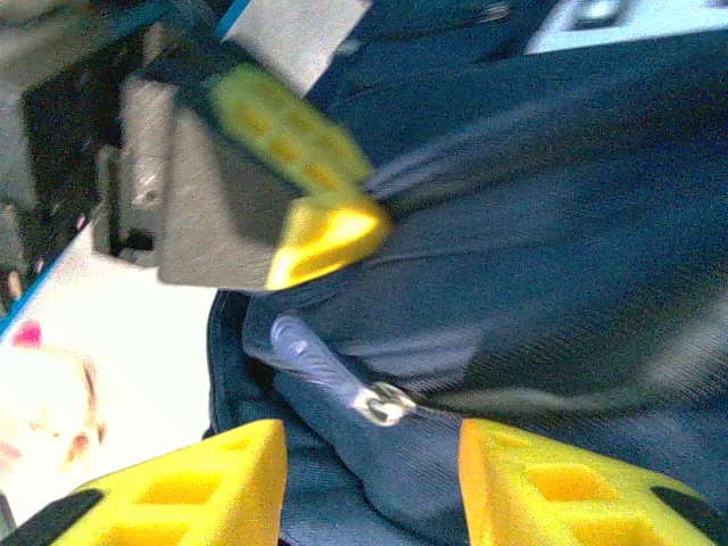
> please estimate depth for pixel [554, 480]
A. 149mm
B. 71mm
B.
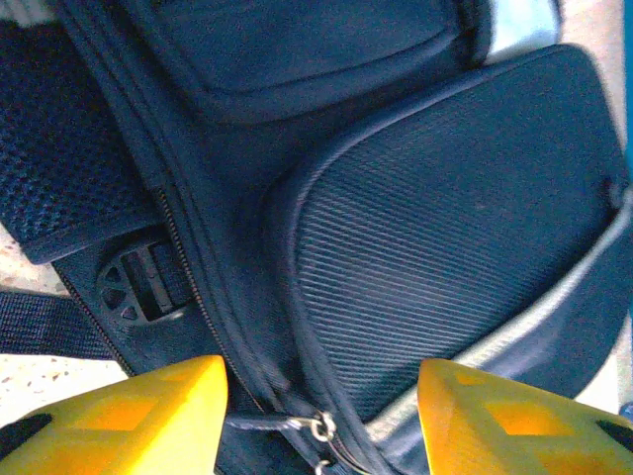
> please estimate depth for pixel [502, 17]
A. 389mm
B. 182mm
B.
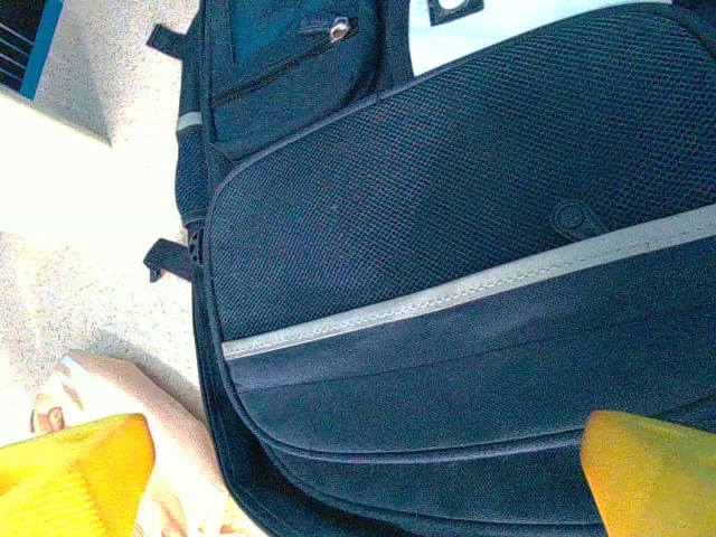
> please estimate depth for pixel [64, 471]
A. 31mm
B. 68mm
B.
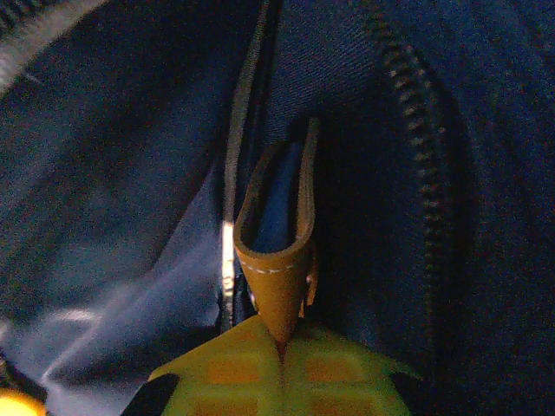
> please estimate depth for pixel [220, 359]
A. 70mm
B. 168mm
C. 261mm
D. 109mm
A.
